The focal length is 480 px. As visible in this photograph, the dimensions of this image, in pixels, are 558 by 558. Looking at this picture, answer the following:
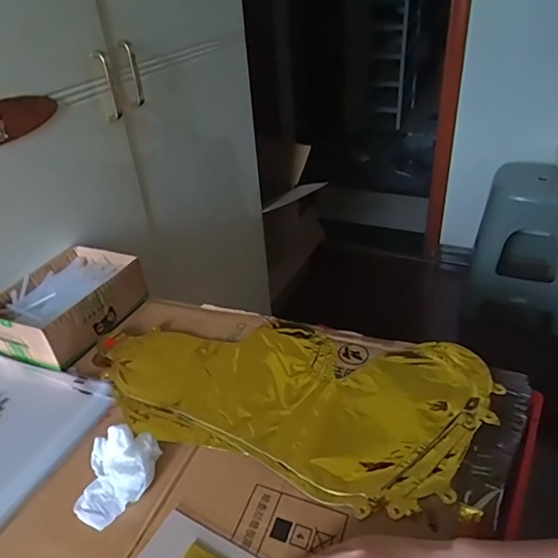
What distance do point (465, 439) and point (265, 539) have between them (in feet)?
0.738

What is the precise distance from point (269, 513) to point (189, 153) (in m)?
1.095

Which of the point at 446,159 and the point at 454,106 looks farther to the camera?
the point at 446,159

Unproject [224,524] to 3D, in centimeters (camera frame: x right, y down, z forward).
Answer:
(-4.9, 21.9, 42.6)

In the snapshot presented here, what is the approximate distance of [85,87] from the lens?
0.758 m

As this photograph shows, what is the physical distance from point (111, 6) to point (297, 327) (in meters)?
1.068

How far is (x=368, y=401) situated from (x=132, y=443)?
10.09 inches

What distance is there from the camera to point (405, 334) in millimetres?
2125

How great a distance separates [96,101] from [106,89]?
0.026 m

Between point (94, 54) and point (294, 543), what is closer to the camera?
point (294, 543)

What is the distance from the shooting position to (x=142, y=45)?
1279mm

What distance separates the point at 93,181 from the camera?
2.767 ft

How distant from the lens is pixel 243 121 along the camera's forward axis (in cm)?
131.0

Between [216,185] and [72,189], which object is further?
[216,185]

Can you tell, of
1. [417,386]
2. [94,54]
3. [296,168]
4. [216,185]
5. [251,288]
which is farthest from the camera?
[296,168]

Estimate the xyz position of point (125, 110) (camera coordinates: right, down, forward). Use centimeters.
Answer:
(-27.1, -29.6, 84.1)

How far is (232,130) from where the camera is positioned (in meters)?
1.317

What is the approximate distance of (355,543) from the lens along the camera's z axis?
0.369 m

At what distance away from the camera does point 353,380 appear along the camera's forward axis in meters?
0.557

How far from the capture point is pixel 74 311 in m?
0.612

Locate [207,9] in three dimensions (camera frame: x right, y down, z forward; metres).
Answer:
(-0.173, -0.654, 1.157)

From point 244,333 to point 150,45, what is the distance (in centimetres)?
98.4

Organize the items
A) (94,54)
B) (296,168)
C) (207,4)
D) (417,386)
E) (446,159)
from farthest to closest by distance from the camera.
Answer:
(446,159), (296,168), (207,4), (94,54), (417,386)
